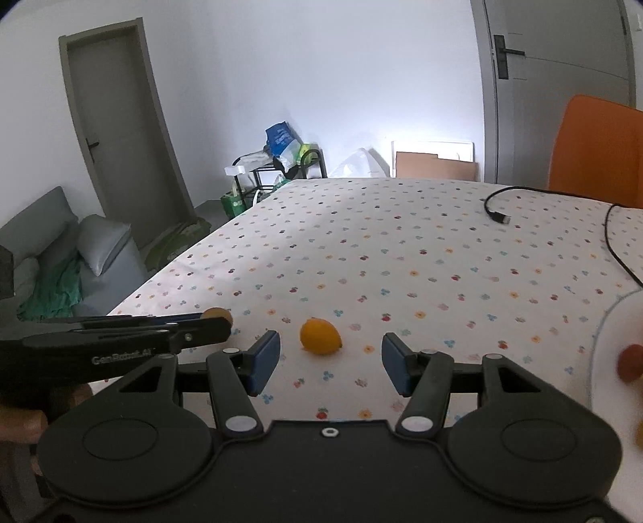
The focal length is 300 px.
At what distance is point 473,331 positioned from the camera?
188mm

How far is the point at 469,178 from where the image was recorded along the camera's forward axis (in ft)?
4.571

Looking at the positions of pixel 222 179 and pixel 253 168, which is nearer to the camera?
pixel 253 168

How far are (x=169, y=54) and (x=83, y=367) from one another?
277.9 centimetres

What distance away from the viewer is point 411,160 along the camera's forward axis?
1511mm

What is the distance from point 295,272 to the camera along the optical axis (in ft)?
0.942

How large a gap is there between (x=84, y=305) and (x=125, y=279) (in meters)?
0.275

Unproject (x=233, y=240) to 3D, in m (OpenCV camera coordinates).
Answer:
(-0.125, -0.034, 0.372)

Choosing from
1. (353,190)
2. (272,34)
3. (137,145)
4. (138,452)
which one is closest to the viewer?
(138,452)

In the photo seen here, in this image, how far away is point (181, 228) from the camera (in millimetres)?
2372

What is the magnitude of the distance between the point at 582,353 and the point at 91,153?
2699 millimetres

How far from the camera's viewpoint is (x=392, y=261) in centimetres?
27.3

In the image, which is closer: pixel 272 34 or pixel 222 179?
pixel 272 34

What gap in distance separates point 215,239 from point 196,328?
0.240m

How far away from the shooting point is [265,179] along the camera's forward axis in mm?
2079

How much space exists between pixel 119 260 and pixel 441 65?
6.162 feet

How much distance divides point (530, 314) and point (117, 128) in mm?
2711

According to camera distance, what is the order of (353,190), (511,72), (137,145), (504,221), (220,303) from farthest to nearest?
(137,145) > (511,72) > (353,190) > (504,221) > (220,303)

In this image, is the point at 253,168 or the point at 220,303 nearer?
the point at 220,303

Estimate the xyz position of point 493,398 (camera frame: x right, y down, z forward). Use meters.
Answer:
(0.040, 0.032, 0.061)

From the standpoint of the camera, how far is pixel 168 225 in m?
2.400

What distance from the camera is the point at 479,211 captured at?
1.073ft

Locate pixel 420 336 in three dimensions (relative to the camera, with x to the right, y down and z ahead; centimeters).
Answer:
(6.1, 4.8, 19.6)
